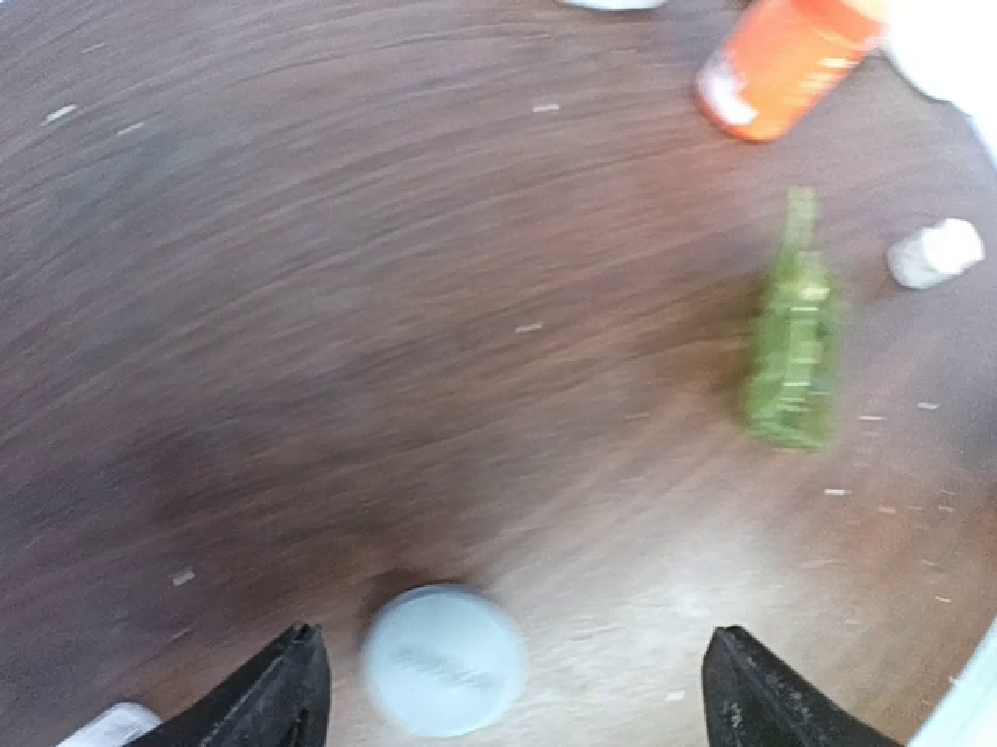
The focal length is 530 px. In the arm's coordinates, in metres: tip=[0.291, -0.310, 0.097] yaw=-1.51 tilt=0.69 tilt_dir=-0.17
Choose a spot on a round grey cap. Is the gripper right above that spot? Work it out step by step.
Round grey cap: pixel (444, 654)
Where the gripper would land: (475, 602)
Error right in the image ≈ -0.010 m
Error up in the image ≈ -0.017 m
Image right, in the arm's axes = (cos(yaw), sin(yaw)) = (cos(-1.51), sin(-1.51)) = (0.061, -0.998)
Image up, in the arm's axes = (-sin(yaw), cos(yaw)) = (0.998, 0.061)
Move = error right × image right + error up × image up = -0.010 × (0.061, -0.998) + (-0.017) × (0.998, 0.061) = (-0.018, 0.009) m
Target = tip + move = (0.291, -0.310) + (-0.018, 0.009) = (0.273, -0.301) m
Distance to move = √((-0.018)² + 0.009²) = 0.02012 m
Lined up (within 0.02 m)? 0.02012 ≥ 0.02, so no
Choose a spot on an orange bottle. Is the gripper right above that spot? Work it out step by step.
Orange bottle: pixel (787, 50)
Where the gripper would land: (475, 602)
Error right in the image ≈ 0.131 m
Error up in the image ≈ 0.229 m
Image right, in the arm's axes = (cos(yaw), sin(yaw)) = (cos(-1.51), sin(-1.51)) = (0.061, -0.998)
Image up, in the arm's axes = (-sin(yaw), cos(yaw)) = (0.998, 0.061)
Move = error right × image right + error up × image up = 0.131 × (0.061, -0.998) + 0.229 × (0.998, 0.061) = (0.237, -0.117) m
Target = tip + move = (0.291, -0.310) + (0.237, -0.117) = (0.528, -0.427) m
Distance to move = √(0.237² + (-0.117)²) = 0.264 m
Lined up (within 0.02 m)? 0.264 ≥ 0.02, so no
